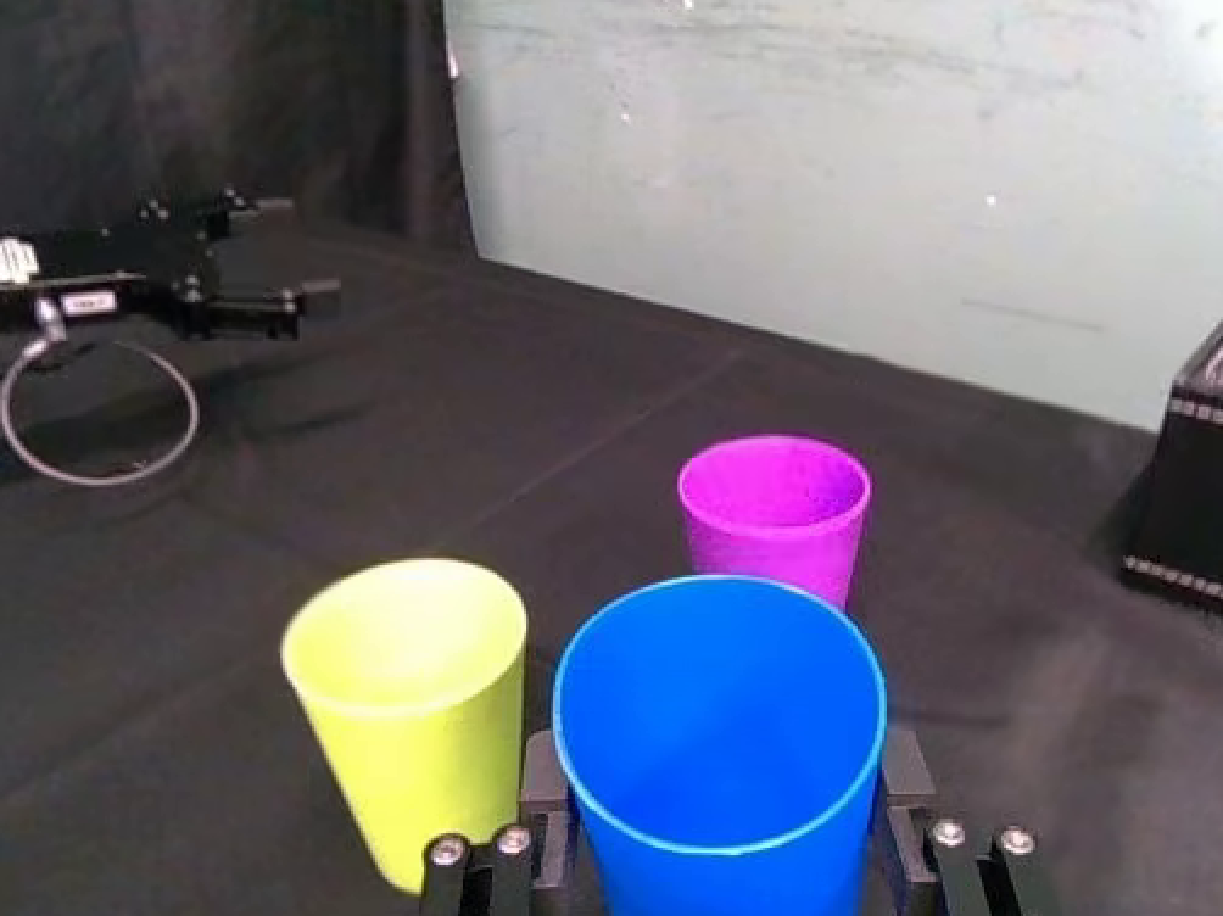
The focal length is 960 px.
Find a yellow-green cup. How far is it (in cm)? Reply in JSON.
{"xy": [405, 651], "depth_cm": 28.8}
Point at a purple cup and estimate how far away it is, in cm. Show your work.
Location: (775, 505)
Opposite edges: (679, 485), (860, 532)
Span in the image = sqrt((860 - 679)^2 + (532 - 485)^2) = 187 px
Real span: about 6.5 cm
Depth = focal length * real span / span in the image = 960 * 6.5 / 187 = 33.4 cm
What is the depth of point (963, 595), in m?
0.396
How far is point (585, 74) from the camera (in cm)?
99.4
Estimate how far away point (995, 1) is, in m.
0.719
